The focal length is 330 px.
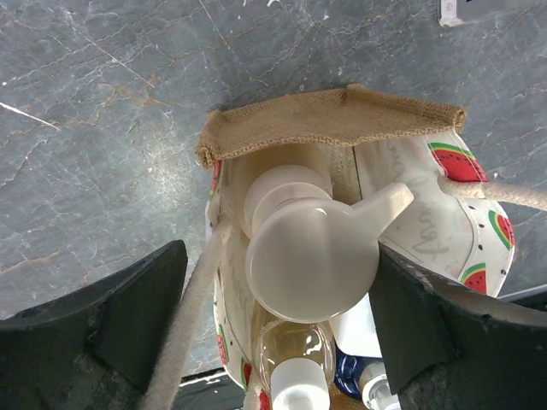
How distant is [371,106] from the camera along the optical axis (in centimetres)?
23.7

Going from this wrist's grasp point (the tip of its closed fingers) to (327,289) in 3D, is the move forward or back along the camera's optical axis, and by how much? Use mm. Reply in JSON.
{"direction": "back", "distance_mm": 32}

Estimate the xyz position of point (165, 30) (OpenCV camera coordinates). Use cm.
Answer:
(-9.1, -14.0, 26.6)

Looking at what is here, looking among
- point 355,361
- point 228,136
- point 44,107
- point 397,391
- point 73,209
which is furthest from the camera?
point 73,209

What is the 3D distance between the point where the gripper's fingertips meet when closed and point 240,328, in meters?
0.083

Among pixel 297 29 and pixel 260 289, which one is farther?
pixel 297 29

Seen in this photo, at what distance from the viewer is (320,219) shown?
0.110 metres

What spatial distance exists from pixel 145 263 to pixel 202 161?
5.7 cm

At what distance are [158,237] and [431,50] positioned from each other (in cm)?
30.4

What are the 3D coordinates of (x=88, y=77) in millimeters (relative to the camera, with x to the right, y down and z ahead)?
(-156, -104, 271)

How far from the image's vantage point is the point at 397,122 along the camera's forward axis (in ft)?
0.592

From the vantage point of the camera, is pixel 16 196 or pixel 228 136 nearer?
pixel 228 136

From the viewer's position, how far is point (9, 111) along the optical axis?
0.272m

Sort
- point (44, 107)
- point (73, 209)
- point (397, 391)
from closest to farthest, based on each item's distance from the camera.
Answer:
point (397, 391)
point (44, 107)
point (73, 209)

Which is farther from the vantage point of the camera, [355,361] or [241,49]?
[241,49]

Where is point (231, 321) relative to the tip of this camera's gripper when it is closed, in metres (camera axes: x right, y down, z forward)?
(-0.026, 0.052, 0.052)

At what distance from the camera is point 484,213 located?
0.690ft

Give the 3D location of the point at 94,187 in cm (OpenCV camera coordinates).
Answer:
(-16.6, -1.5, 29.9)

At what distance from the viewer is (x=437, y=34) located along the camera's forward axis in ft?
0.956

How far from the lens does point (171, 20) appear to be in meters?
0.265

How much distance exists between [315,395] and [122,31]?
0.291 metres

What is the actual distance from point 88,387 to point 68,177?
0.887 ft

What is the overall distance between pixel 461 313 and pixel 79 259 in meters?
0.340

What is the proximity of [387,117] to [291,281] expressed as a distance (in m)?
0.127

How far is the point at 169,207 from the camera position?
313 mm

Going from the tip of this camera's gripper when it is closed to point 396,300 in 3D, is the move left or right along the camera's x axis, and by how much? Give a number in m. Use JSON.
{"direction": "right", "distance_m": 0.041}

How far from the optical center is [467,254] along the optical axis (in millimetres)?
241
